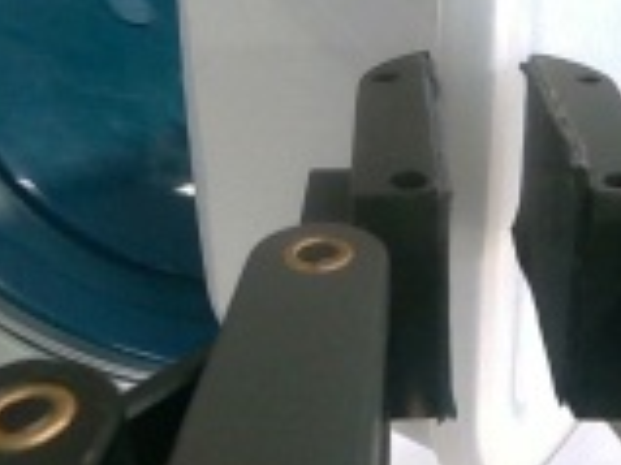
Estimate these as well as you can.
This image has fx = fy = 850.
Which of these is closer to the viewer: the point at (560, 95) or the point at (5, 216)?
The point at (560, 95).
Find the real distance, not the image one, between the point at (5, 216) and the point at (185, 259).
Around 37 mm, point to point.
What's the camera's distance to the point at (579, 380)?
It's 87 mm away.
